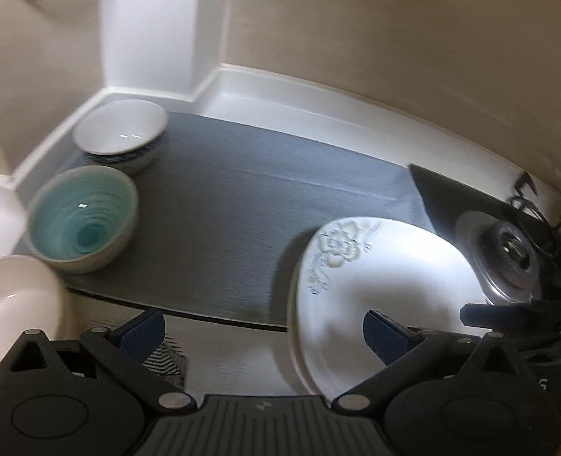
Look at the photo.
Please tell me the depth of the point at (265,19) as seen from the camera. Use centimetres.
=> 42.1 cm
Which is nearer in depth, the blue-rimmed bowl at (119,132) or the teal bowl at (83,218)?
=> The teal bowl
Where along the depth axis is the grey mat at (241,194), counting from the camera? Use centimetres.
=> 36.8 cm
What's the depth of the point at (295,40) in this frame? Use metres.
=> 0.448 m
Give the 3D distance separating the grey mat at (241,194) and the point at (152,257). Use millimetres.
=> 134 mm
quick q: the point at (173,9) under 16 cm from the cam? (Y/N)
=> N
